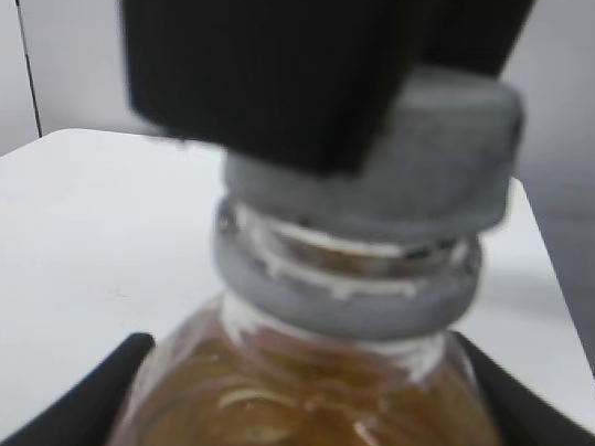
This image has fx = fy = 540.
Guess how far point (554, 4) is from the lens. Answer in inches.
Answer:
17.0 in, roughly.
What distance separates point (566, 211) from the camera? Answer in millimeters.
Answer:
Somewhere near 509 mm.
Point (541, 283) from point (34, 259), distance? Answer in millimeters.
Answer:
I get 325 mm.
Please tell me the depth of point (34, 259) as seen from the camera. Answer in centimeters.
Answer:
It's 34.8 cm away.
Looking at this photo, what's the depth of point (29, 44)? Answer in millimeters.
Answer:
Roughly 554 mm.
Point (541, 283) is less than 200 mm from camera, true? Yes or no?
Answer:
No.
